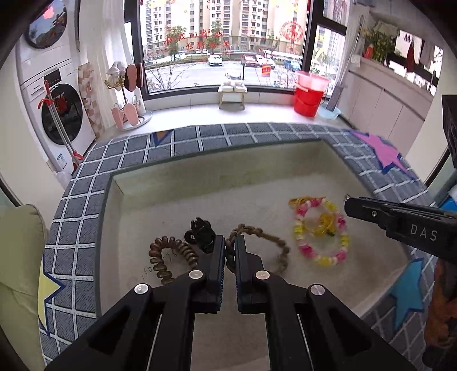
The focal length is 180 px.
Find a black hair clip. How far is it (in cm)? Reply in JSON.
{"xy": [203, 231], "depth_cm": 13.5}
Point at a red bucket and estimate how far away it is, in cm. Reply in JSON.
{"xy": [310, 94], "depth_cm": 140.1}
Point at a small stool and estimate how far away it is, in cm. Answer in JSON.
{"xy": [232, 89], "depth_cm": 144.2}
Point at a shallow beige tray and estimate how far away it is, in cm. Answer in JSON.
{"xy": [217, 183], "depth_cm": 20.1}
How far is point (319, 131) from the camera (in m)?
0.30
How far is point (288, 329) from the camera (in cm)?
4.2
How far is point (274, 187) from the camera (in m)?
0.20
